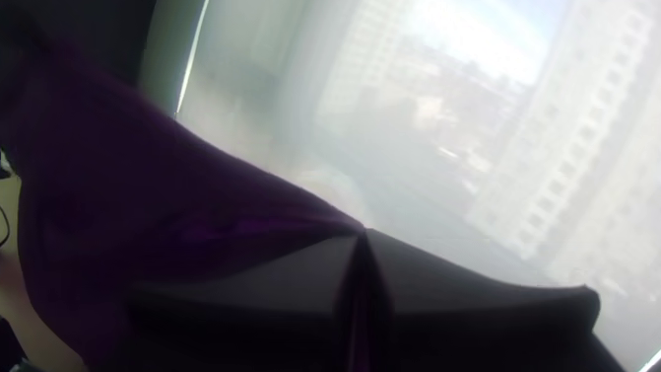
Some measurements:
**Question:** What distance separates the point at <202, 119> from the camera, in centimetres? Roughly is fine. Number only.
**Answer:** 128

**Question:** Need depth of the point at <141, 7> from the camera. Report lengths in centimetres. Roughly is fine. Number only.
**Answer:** 139

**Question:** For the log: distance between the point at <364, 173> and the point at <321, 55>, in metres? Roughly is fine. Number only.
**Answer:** 0.35

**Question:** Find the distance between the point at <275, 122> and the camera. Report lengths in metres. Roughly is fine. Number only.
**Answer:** 1.06

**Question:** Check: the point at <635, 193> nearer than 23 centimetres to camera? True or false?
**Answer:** false

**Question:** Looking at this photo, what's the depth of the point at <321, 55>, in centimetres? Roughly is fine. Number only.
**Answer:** 91

